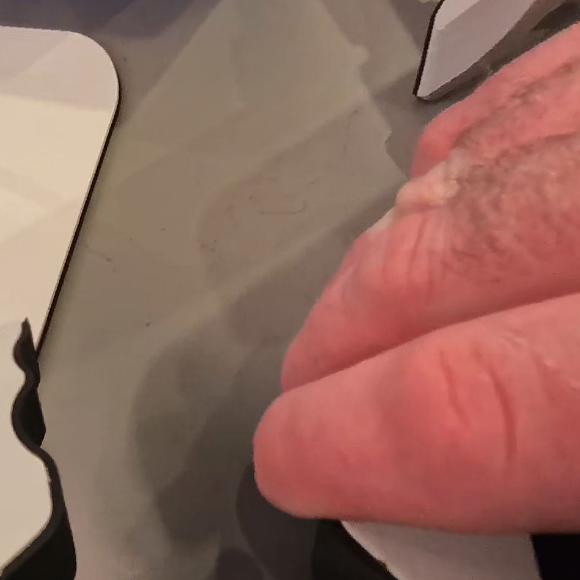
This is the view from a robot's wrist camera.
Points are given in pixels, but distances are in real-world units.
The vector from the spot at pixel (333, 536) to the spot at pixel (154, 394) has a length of 92 mm.
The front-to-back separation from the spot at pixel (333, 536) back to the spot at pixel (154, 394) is 78 mm.
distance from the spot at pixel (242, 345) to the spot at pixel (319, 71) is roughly 95 mm
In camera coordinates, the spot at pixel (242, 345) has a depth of 150 mm.
